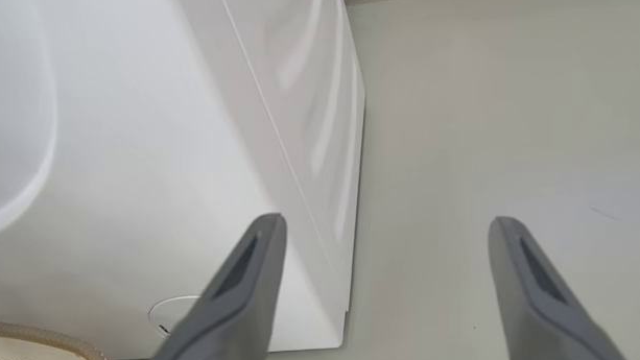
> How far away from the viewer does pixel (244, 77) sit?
about 31.5 cm
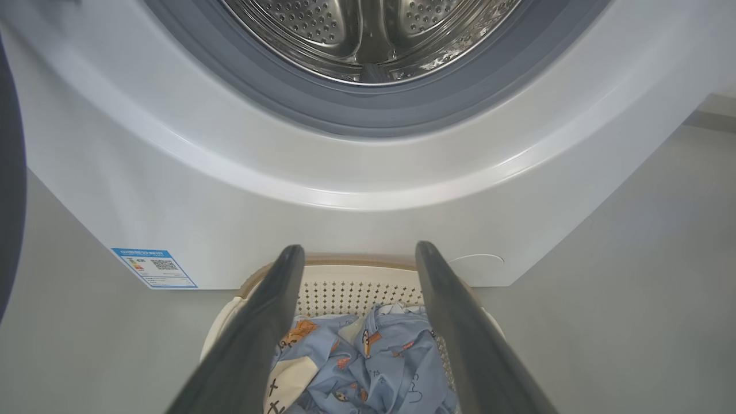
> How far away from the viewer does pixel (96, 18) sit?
about 17.1 cm
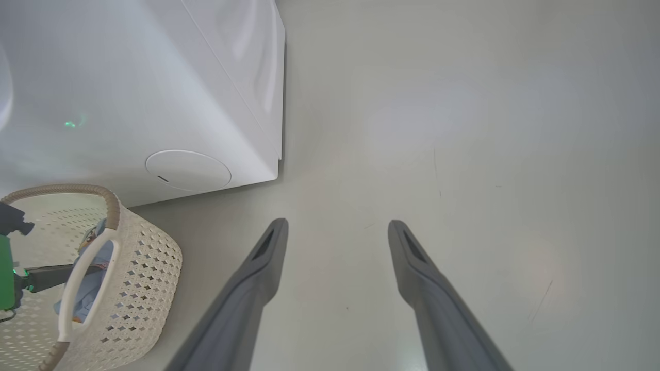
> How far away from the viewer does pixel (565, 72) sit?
about 38.0 cm
